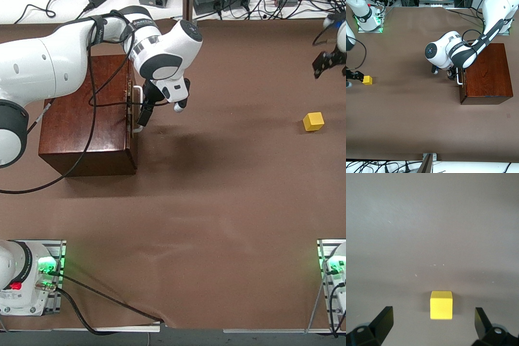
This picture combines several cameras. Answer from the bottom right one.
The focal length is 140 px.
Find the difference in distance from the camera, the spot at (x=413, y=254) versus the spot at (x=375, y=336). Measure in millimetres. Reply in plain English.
Subtracting the depth of the spot at (x=375, y=336) from that of the spot at (x=413, y=254) gives 232 millimetres.
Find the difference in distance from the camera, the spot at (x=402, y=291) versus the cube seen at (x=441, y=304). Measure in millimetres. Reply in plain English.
Subtracting the depth of the cube seen at (x=441, y=304) from that of the spot at (x=402, y=291) gives 52 millimetres.
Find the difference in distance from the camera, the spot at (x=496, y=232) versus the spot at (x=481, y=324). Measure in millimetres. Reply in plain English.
Subtracting the depth of the spot at (x=481, y=324) from that of the spot at (x=496, y=232) gives 206 millimetres.
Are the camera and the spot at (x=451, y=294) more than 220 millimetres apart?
Yes
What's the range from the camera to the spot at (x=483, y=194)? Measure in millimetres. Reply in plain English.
As far as I can tell, the spot at (x=483, y=194) is 313 millimetres from the camera.
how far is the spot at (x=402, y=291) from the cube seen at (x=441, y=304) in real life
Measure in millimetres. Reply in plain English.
In the real scene, the cube seen at (x=441, y=304) and the spot at (x=402, y=291) are separated by 112 millimetres, point to point.
